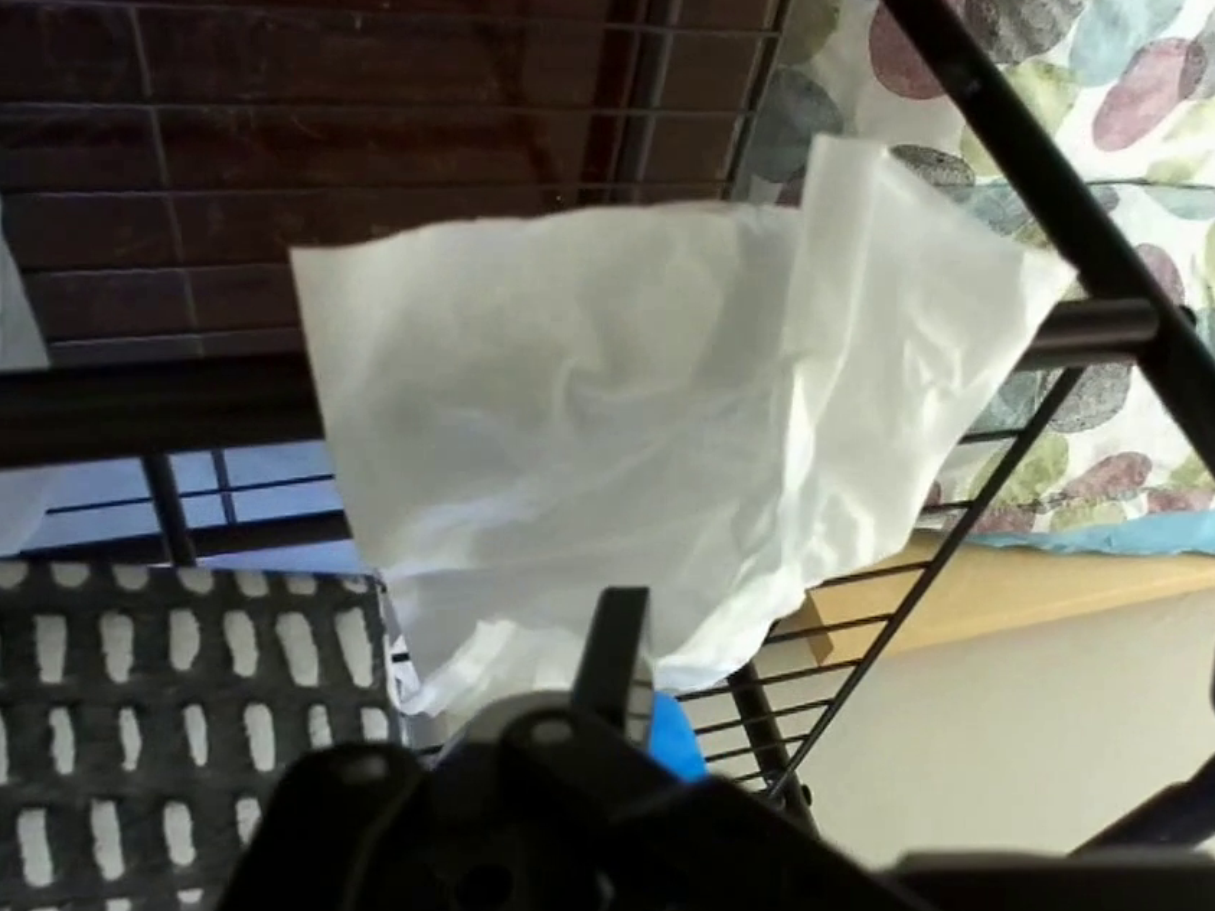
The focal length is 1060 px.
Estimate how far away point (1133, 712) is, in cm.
145.7
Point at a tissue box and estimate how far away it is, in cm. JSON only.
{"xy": [74, 773], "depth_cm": 15.7}
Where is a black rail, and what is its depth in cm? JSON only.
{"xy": [74, 414], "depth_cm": 15.0}
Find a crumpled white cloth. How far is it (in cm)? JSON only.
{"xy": [620, 381], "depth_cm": 16.8}
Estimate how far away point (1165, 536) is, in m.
1.429
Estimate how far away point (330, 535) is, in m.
0.466
